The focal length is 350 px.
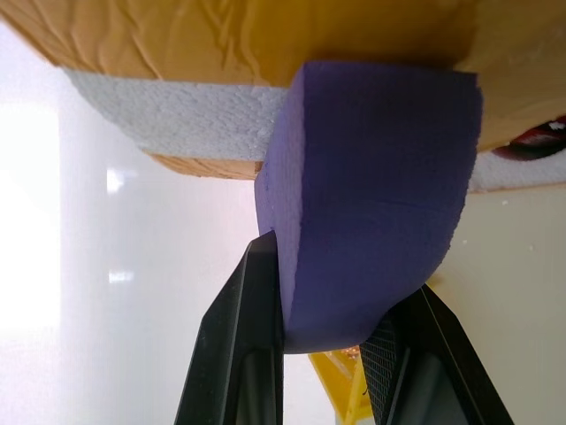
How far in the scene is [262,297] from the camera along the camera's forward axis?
0.211 feet

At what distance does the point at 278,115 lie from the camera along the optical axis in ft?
0.215

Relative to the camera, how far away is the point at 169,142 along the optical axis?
8.2cm

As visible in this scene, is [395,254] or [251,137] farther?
[251,137]

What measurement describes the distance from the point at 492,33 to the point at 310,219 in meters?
0.034

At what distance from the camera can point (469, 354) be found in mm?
61

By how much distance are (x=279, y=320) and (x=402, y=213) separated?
0.028 metres

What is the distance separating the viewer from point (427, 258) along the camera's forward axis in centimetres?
5.8

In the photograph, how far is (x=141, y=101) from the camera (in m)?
0.066

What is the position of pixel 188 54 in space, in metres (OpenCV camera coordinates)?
(-0.015, -0.025, 0.054)

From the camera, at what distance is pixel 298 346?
70 millimetres

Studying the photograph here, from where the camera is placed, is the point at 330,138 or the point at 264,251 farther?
the point at 264,251

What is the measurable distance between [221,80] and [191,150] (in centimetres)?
3.1

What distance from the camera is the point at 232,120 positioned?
7.1 cm

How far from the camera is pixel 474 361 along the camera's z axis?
0.060 m

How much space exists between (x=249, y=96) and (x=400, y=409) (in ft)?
0.214

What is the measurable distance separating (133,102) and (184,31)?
0.88 inches

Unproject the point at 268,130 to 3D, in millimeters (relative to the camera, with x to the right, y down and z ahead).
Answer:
(-3, -17, 73)

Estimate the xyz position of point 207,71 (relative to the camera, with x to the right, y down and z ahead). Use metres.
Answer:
(-0.013, -0.024, 0.058)
